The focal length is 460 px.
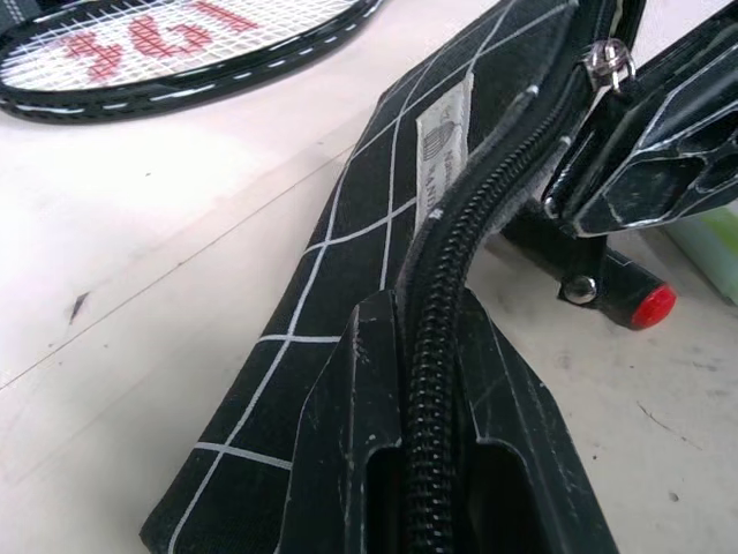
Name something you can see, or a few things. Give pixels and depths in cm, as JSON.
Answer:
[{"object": "grid pouch", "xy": [381, 231], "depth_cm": 13.2}]

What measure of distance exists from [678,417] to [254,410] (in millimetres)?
125

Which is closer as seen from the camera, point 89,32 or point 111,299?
point 111,299

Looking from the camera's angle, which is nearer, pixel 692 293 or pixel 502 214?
pixel 502 214

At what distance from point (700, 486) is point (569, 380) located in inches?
1.66

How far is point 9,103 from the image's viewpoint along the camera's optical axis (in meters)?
0.308

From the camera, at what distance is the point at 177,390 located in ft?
0.502

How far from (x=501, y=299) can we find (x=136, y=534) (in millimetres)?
137

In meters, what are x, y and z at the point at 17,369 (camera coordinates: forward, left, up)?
(0.164, 0.128, -0.033)

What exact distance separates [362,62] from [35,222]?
235 millimetres

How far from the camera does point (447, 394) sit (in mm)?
63

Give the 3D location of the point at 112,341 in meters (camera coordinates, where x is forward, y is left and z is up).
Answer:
(0.170, 0.097, -0.024)

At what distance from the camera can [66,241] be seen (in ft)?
0.699

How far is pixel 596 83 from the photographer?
87 mm

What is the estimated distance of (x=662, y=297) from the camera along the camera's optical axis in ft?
0.506

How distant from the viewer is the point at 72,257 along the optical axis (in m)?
0.205

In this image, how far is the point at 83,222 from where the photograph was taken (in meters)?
0.223

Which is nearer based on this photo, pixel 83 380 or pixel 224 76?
pixel 83 380
